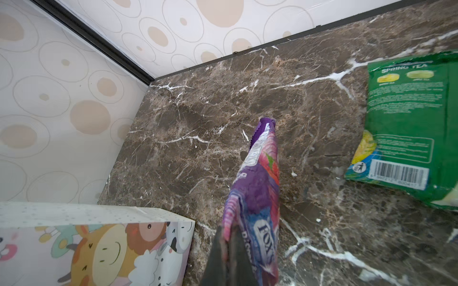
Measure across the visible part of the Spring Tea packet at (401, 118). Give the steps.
True span ≈ 13.7 cm
Edge pixels: (401, 58), (401, 189)
Span in pixels = 189 − 58 = 131 px
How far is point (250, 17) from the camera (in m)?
0.339
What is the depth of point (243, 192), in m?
0.094
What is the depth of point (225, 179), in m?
0.277
